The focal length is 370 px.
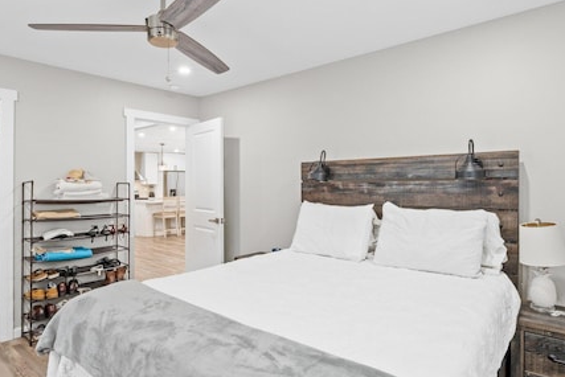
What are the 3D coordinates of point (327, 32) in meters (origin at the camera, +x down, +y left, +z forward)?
(-1.24, -0.35, 2.92)

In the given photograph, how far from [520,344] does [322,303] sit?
1.28m

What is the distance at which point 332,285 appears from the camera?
2.21 meters

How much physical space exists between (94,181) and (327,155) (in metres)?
2.38

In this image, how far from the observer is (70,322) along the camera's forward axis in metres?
1.74

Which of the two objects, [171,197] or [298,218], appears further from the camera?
[171,197]

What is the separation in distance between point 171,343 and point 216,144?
310 cm

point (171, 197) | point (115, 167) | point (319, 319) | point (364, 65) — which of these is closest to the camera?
point (319, 319)

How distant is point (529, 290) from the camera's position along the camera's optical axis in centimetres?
238

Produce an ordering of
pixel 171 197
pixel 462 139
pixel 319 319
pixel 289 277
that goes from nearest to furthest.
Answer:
pixel 319 319
pixel 289 277
pixel 462 139
pixel 171 197

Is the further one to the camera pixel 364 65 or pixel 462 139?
pixel 364 65

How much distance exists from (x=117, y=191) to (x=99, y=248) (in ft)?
2.11

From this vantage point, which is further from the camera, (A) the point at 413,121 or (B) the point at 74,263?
(B) the point at 74,263

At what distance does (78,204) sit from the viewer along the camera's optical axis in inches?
151

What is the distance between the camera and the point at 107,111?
403cm

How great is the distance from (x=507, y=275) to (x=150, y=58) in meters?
3.42

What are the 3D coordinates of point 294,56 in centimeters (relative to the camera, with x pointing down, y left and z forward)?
(-124, -11, 346)

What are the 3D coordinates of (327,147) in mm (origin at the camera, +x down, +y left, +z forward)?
(-410, -439, 3680)

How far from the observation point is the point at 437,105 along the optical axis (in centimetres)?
299

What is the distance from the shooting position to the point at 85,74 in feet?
12.6

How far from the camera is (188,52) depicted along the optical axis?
226cm

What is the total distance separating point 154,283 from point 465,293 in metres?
1.74

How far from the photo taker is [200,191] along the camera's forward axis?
4487 mm
